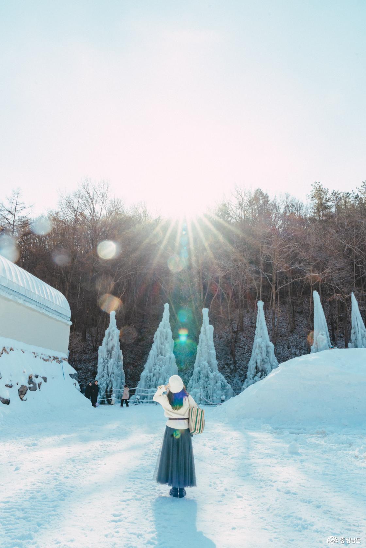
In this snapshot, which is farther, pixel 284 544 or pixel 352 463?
pixel 352 463

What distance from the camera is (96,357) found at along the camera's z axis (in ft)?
94.1

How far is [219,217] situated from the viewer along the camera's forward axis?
31.0 metres

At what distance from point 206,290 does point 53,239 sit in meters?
14.6

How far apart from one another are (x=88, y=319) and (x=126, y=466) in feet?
91.6

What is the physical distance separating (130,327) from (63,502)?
1103 inches

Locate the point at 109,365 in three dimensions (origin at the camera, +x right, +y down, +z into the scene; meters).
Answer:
(-4.23, 5.29, 20.47)

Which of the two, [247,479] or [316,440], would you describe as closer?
[247,479]

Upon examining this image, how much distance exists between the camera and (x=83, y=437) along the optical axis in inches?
316

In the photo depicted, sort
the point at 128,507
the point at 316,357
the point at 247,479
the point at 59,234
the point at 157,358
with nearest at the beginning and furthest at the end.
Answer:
the point at 128,507 < the point at 247,479 < the point at 316,357 < the point at 157,358 < the point at 59,234

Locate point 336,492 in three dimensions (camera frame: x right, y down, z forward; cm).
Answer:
(193, 276, 448)

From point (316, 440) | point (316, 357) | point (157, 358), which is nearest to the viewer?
point (316, 440)

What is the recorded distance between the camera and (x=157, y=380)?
19.7 metres

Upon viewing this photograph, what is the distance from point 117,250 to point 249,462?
25117 millimetres

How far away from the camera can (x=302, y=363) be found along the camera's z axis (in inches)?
463

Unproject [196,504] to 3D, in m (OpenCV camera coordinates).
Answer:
(0.16, 2.68, 4.12)

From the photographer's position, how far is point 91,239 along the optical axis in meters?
29.6

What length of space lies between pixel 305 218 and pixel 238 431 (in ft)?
85.9

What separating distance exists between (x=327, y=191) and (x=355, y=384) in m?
26.4

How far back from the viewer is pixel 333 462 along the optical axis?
19.8 feet

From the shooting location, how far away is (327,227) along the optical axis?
1153 inches

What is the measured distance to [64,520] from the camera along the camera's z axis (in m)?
3.52

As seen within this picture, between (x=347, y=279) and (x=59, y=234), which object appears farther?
(x=59, y=234)
